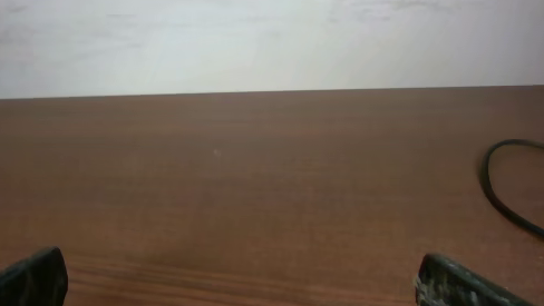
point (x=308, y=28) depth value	56.5 centimeters
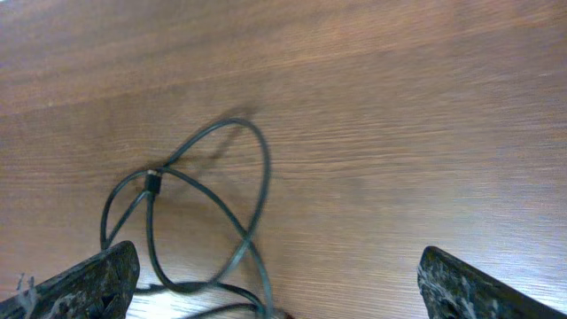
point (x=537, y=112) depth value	20.7 centimeters
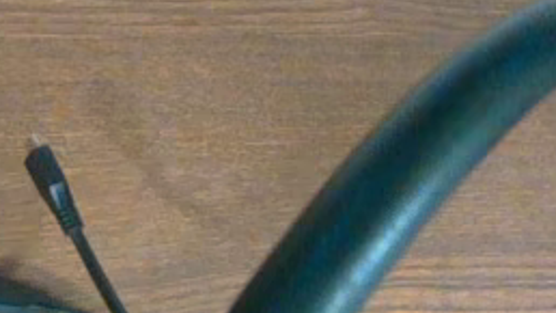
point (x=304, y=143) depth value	38.7 centimeters
